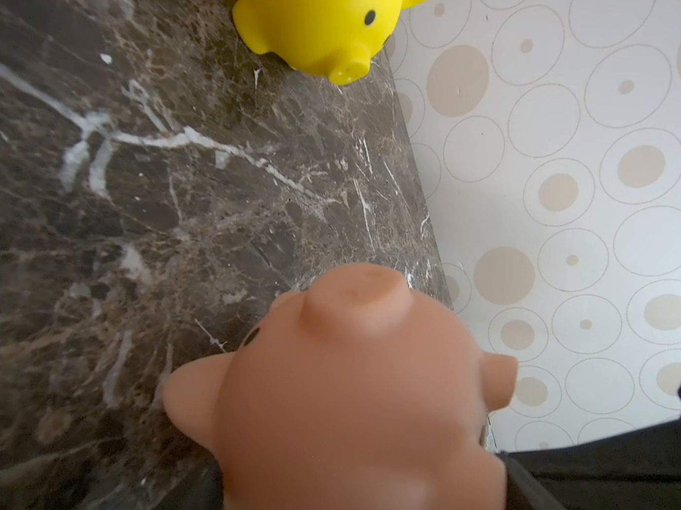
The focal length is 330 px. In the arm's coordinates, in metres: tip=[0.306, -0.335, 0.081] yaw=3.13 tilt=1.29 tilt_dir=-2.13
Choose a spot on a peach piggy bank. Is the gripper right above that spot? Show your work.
Peach piggy bank: pixel (337, 417)
Where the gripper would land: (354, 476)
Gap right in the picture ≈ -0.019 m
Gap up in the picture ≈ 0.012 m
Picture right, in the arm's axes = (cos(yaw), sin(yaw)) = (cos(3.13), sin(3.13)) = (-1.000, 0.012)
Picture up, in the arm's axes = (-sin(yaw), cos(yaw)) = (-0.012, -1.000)
Move = gap right · picture right + gap up · picture up = -0.019 · (-1.000, 0.012) + 0.012 · (-0.012, -1.000) = (0.019, -0.012) m
New position = tip + move = (0.306, -0.335) + (0.019, -0.012) = (0.325, -0.347) m
Distance to move = √(0.019² + (-0.012)²) = 0.022 m
Lined up (within 0.02 m)? 0.022 ≥ 0.02, so no
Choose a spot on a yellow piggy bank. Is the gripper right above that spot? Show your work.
Yellow piggy bank: pixel (327, 33)
Where the gripper would land: (354, 476)
Gap right in the picture ≈ -0.009 m
Gap up in the picture ≈ 0.214 m
Picture right, in the arm's axes = (cos(yaw), sin(yaw)) = (cos(3.13), sin(3.13)) = (-1.000, 0.012)
Picture up, in the arm's axes = (-sin(yaw), cos(yaw)) = (-0.012, -1.000)
Move = gap right · picture right + gap up · picture up = -0.009 · (-1.000, 0.012) + 0.214 · (-0.012, -1.000) = (0.006, -0.214) m
New position = tip + move = (0.306, -0.335) + (0.006, -0.214) = (0.312, -0.549) m
Distance to move = √(0.006² + (-0.214)²) = 0.214 m
Lined up (within 0.02 m)? 0.214 ≥ 0.02, so no
